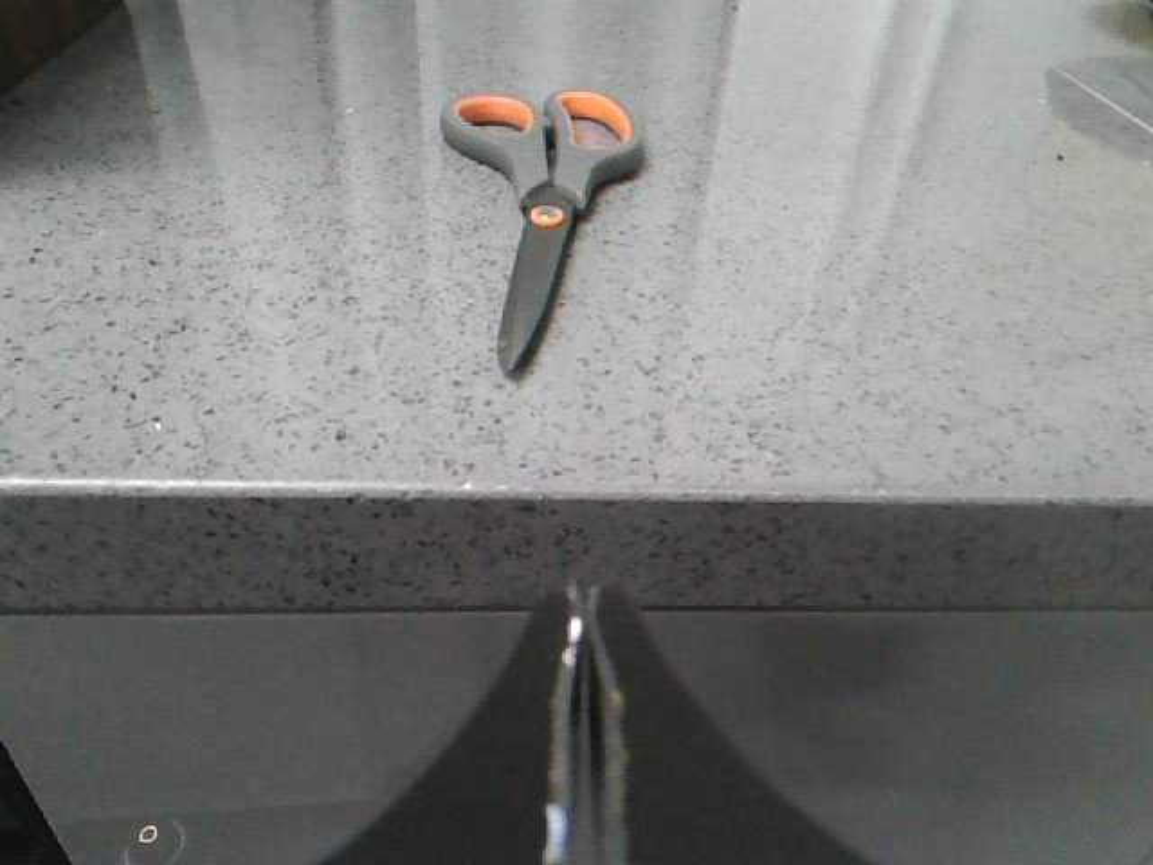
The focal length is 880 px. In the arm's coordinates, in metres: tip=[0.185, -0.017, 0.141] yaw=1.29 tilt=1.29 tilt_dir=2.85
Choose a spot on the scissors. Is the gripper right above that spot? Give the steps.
Scissors: at (546, 190)
Spot straight below the gripper: (580, 807)
Offset right in the image ≈ -0.009 m
Offset up in the image ≈ 0.214 m
Image right, in the arm's axes = (cos(yaw), sin(yaw)) = (cos(1.29), sin(1.29)) = (0.277, 0.961)
Image up, in the arm's axes = (-sin(yaw), cos(yaw)) = (-0.961, 0.277)
Move = offset right × image right + offset up × image up = -0.009 × (0.277, 0.961) + 0.214 × (-0.961, 0.277) = (-0.208, 0.051) m
Target = tip + move = (0.185, -0.017) + (-0.208, 0.051) = (-0.023, 0.034) m
Distance to move = √((-0.208)² + 0.051²) = 0.214 m
Lined up (within 0.02 m)? 0.214 ≥ 0.02, so no
